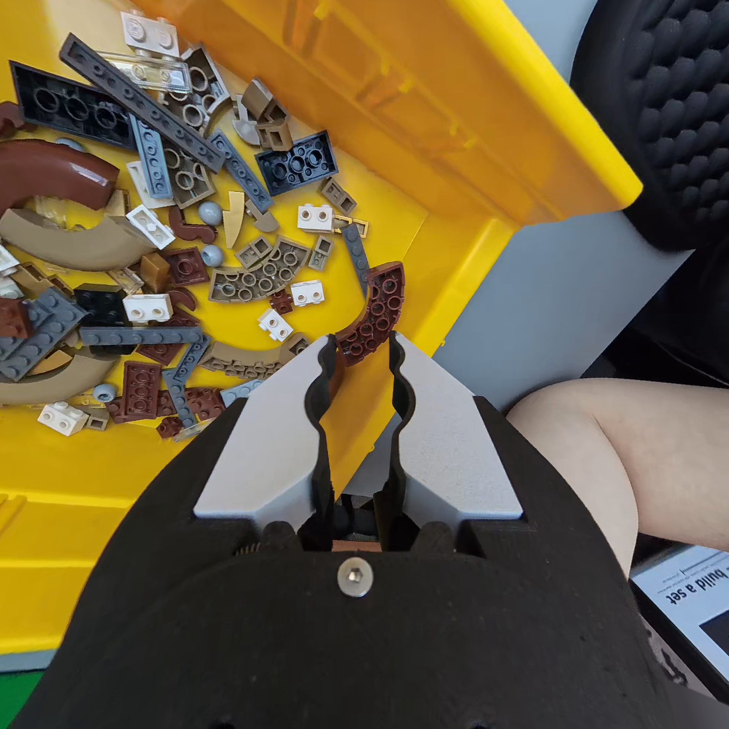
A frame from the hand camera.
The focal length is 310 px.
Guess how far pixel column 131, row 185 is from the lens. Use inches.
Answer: 5.0
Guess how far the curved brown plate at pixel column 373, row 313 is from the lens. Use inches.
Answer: 5.7
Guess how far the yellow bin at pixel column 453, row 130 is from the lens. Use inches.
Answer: 3.3
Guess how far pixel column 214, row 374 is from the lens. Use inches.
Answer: 7.0
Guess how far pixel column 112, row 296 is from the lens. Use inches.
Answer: 5.4
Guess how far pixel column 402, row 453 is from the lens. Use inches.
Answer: 3.0
